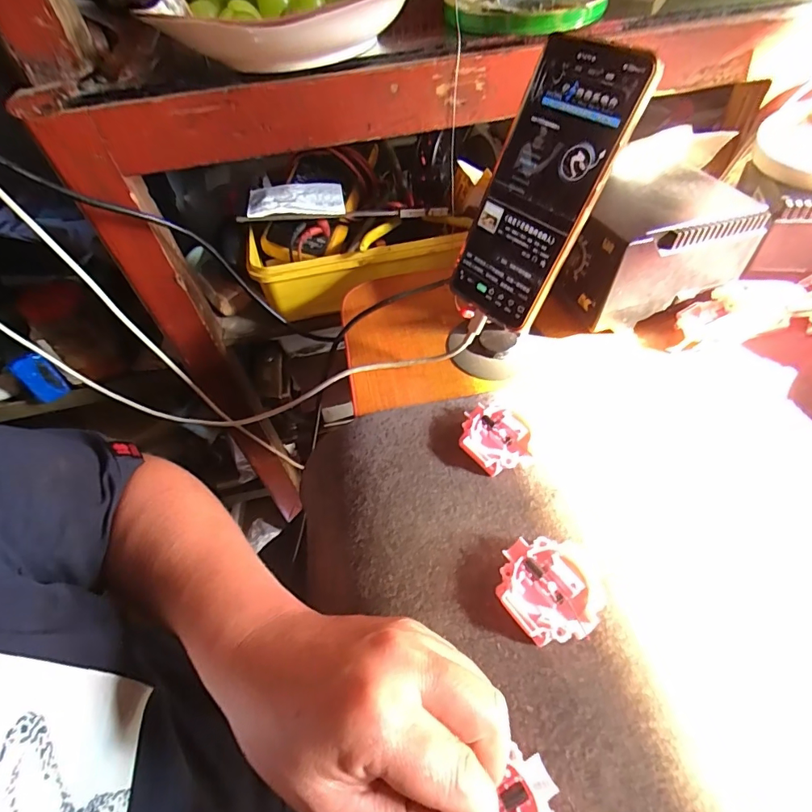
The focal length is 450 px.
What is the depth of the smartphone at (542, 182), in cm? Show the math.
Edges: (620, 44), (485, 316)
Actual size parallel to the image plane ≈ 19.8 cm
Size in the image = sqrt((620 - 485)^2 + (316 - 44)^2) = 304 px
Distance from the camera = focal length * actual size / size in the image = 450 * 19.8 / 304 = 29.3 cm
